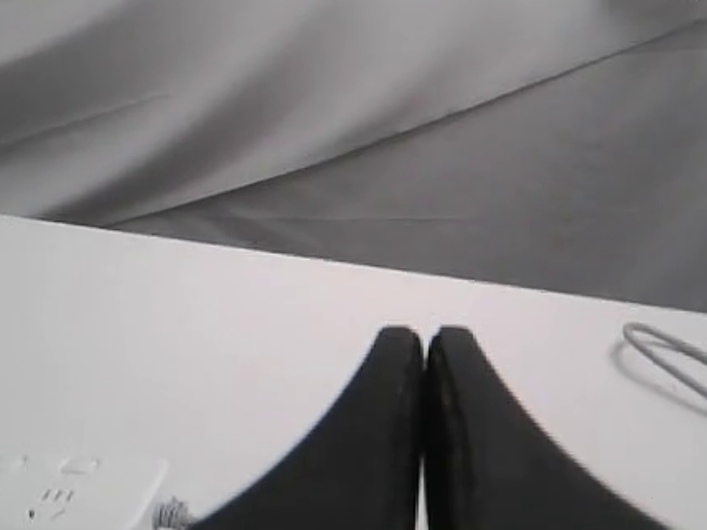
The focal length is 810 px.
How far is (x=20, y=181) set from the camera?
1.480 meters

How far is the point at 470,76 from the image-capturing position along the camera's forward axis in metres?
1.211

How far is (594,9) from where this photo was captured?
1133 millimetres

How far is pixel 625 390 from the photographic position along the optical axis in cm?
59.0

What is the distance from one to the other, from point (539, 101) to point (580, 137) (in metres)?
0.085

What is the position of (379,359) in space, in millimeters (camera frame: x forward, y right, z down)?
(106, 3, 12)

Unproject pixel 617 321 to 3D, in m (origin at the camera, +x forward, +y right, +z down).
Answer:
(0.682, 0.223, 0.048)

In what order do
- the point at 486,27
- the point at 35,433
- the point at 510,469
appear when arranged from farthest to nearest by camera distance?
the point at 486,27
the point at 35,433
the point at 510,469

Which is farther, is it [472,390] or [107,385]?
[107,385]

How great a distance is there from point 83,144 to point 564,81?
81.5cm

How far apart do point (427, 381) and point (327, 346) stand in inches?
21.77

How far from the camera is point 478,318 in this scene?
0.689 meters

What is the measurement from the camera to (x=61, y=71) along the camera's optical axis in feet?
4.437

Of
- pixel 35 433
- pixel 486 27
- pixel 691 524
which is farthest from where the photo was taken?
pixel 486 27

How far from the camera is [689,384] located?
59.2 cm

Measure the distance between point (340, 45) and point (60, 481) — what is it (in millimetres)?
913

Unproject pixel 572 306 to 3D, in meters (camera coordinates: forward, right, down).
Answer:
(0.707, 0.192, 0.037)

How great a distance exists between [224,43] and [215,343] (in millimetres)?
755

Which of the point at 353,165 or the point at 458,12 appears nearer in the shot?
the point at 458,12

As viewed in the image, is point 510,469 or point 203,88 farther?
point 203,88

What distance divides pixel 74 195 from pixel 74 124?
12.2 centimetres

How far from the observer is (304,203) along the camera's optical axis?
4.515 ft

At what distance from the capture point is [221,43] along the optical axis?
128.6 centimetres
